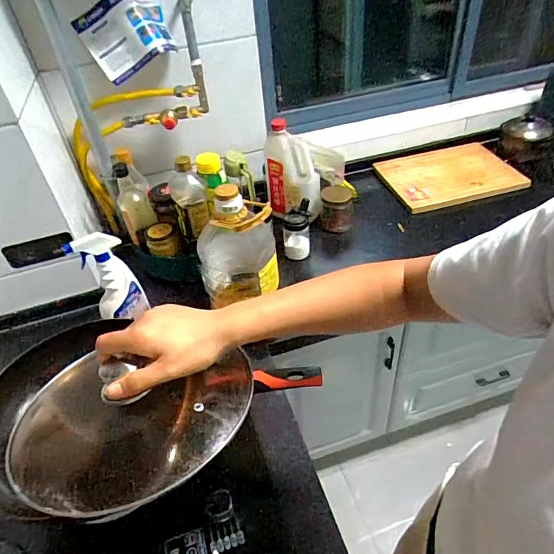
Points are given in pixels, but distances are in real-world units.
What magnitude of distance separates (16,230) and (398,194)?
39.81 inches

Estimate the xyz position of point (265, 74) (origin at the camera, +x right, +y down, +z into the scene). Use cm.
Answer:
(-3.2, -56.3, 119.3)

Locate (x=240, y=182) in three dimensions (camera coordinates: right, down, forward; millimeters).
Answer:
(-103, -267, 1218)

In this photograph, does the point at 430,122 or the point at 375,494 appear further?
the point at 375,494

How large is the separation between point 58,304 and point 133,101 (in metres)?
0.530

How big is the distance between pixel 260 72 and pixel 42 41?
526 millimetres

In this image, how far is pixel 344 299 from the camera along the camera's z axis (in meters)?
0.460

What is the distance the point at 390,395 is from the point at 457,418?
1.401 ft

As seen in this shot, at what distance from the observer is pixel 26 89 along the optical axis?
1010 millimetres

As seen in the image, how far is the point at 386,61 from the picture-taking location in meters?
1.695

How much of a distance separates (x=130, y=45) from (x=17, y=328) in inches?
28.13

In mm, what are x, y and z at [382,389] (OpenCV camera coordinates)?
(319, 338, 1293)

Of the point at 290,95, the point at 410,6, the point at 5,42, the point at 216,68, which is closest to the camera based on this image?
the point at 5,42

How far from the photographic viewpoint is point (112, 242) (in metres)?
0.818

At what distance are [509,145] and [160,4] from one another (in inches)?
42.08

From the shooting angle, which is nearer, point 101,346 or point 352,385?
point 101,346

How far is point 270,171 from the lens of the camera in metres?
1.157

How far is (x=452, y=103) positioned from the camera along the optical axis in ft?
4.756

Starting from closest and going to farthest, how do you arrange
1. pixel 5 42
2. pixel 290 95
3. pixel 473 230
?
pixel 5 42 → pixel 473 230 → pixel 290 95

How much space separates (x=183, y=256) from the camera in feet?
3.343

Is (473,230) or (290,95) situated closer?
(473,230)

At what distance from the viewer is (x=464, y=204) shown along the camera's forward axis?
1221 millimetres

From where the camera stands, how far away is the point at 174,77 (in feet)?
3.493
